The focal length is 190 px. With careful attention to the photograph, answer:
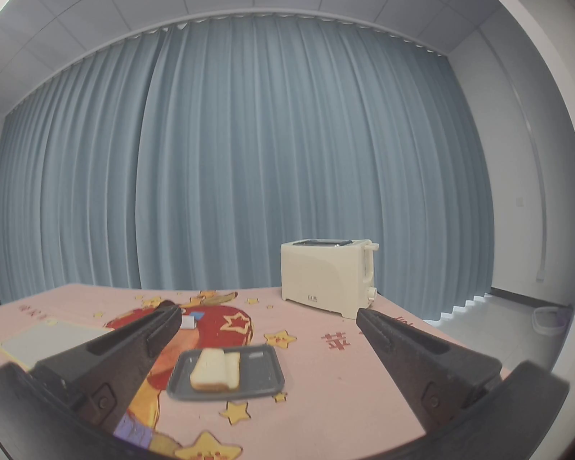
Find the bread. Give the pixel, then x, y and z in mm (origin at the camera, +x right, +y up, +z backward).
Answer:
(216,369), at (-93, -194, -213)

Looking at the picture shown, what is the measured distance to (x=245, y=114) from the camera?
1046 millimetres

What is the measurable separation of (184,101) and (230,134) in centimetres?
45.4

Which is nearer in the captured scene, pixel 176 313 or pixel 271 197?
pixel 176 313

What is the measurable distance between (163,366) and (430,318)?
1873 millimetres

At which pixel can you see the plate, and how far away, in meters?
(264,374), 0.232 meters

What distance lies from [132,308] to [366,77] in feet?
6.33

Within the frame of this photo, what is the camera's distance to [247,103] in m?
1.04

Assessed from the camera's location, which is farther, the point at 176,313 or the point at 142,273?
the point at 142,273

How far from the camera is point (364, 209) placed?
3.835 ft

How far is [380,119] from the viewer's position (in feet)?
3.83

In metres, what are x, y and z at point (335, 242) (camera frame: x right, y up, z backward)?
(0.121, -0.032, -0.470)

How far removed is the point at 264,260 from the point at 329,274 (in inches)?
28.21

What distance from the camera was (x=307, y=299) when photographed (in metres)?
0.45

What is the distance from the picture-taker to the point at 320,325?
37.0cm

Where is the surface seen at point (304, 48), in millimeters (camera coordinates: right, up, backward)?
(166, 1413, -1080)

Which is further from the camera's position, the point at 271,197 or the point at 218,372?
the point at 271,197

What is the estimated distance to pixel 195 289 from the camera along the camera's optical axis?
41.68 inches

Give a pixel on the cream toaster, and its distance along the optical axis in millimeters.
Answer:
(329, 277), 406 millimeters

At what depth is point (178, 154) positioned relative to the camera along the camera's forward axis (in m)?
1.00
